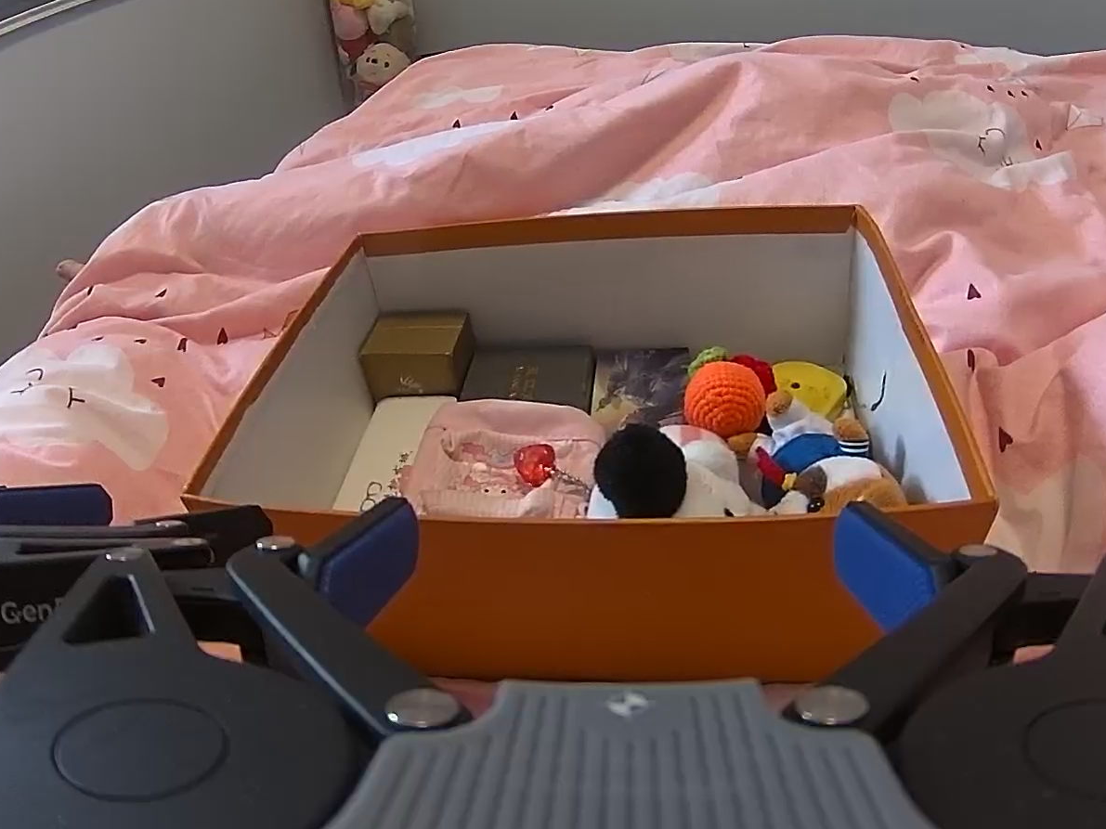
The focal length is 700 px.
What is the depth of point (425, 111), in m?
0.894
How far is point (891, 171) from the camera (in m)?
0.505
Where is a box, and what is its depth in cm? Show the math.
Location: (416, 350)
Opposite edges: (359, 358), (473, 351)
Size in the image = sqrt((473 - 359)^2 + (358 - 351)^2) = 114 px
True size ≈ 6.9 cm
Distance = focal length * true size / size in the image = 700 * 6.9 / 114 = 42.4 cm
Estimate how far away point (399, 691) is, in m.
0.057
